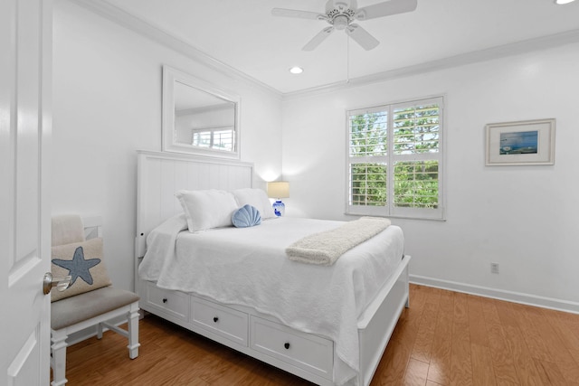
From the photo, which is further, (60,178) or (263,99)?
(263,99)

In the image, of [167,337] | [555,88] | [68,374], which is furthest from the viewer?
[555,88]

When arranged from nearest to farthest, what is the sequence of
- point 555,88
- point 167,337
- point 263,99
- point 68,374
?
1. point 68,374
2. point 167,337
3. point 555,88
4. point 263,99

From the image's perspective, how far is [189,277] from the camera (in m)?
2.25

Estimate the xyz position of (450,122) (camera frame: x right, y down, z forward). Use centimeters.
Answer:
(187, -82, 340)

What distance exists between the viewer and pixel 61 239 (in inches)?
80.4

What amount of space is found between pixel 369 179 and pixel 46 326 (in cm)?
361

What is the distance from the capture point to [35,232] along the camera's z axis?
755 mm

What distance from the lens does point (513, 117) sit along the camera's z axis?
307 cm

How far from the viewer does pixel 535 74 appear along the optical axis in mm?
2969

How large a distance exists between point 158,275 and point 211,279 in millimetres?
640

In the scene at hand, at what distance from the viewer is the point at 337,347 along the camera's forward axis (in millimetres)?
1571

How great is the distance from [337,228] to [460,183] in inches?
71.8

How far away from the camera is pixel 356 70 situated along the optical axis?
3686 mm

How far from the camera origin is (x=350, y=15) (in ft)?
7.10

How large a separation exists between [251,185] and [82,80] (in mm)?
2215

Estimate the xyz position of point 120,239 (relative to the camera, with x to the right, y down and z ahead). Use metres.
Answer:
(-1.50, 0.41, 2.58)

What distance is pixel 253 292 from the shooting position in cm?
191

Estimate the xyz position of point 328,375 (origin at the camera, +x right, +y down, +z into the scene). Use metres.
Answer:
(0.22, 1.04, 1.65)

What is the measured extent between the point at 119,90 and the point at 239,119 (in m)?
1.54

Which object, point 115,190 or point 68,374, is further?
point 115,190

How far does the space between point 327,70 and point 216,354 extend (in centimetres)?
329

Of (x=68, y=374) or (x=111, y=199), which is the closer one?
(x=68, y=374)
